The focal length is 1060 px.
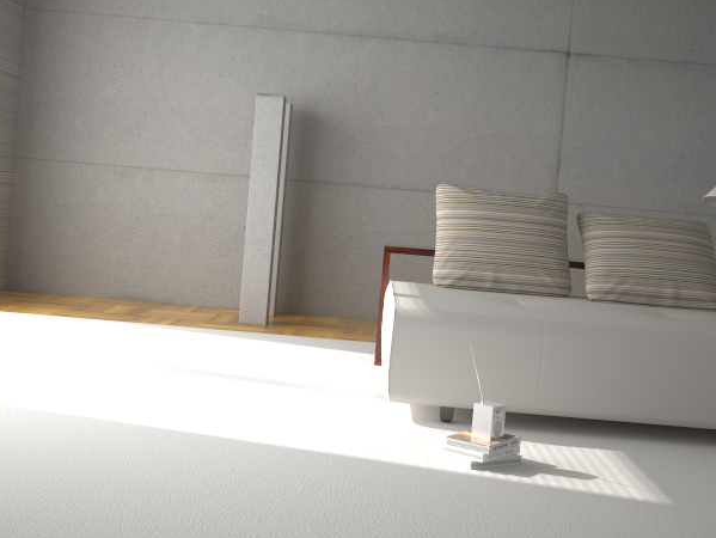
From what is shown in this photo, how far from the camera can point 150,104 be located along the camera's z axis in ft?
28.3

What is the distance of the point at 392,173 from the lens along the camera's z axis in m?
8.63

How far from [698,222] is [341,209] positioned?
3.25 meters

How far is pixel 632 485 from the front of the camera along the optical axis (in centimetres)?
394

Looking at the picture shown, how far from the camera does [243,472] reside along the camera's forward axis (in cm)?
369

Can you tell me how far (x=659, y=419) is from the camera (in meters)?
4.71

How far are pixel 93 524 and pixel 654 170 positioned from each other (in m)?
6.60

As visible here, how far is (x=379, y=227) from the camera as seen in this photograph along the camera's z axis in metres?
8.66

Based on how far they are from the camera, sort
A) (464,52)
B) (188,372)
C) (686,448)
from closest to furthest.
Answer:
(686,448), (188,372), (464,52)

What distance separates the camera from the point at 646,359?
4.69 meters

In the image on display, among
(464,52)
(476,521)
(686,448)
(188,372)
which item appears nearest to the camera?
(476,521)

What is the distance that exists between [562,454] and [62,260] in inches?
217

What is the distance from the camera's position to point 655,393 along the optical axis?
470 centimetres

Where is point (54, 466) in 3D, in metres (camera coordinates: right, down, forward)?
(-1.02, 0.66, 3.57)

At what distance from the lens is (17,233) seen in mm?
8728

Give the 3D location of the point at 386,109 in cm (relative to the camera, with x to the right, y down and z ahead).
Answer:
(24, -131, 860)

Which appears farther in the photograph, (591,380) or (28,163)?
(28,163)

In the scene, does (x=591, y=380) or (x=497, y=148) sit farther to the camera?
(x=497, y=148)

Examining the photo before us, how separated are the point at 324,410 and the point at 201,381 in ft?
2.58

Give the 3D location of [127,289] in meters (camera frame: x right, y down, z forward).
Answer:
(-1.90, 0.17, 8.74)

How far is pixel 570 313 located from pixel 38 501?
2724 mm

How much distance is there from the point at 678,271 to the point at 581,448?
1780 millimetres

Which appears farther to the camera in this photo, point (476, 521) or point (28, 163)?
point (28, 163)
